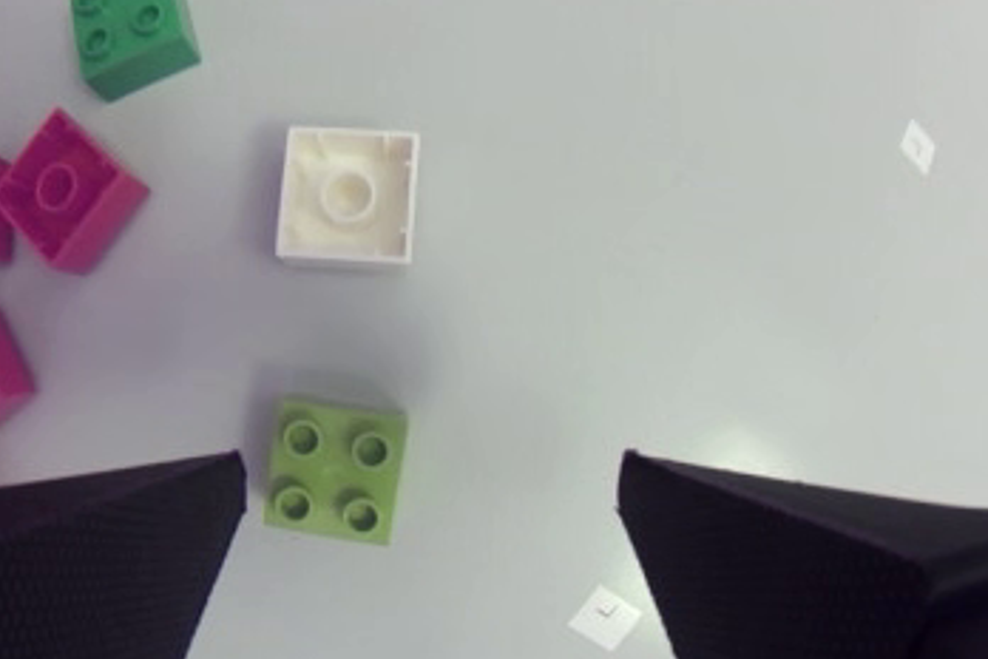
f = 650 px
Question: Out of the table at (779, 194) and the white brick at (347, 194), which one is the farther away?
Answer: the table

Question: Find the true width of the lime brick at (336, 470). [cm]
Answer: 3.0 centimetres

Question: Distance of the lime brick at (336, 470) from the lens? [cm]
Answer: 14.8 centimetres

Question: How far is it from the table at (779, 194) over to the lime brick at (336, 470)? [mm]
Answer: 152 millimetres

